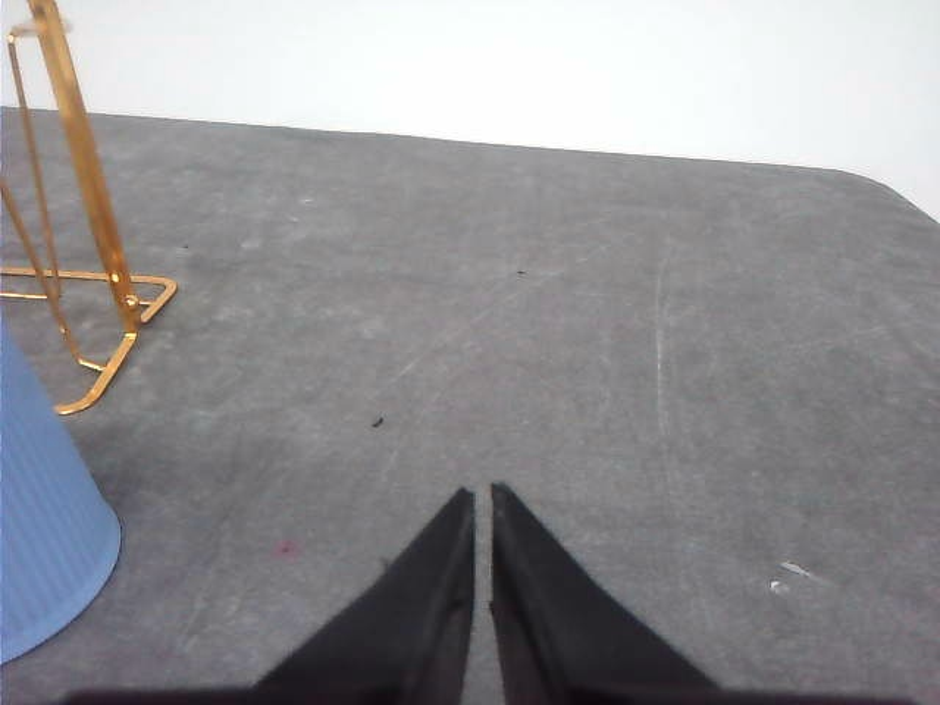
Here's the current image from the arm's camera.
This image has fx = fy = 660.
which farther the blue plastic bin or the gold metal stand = gold metal stand
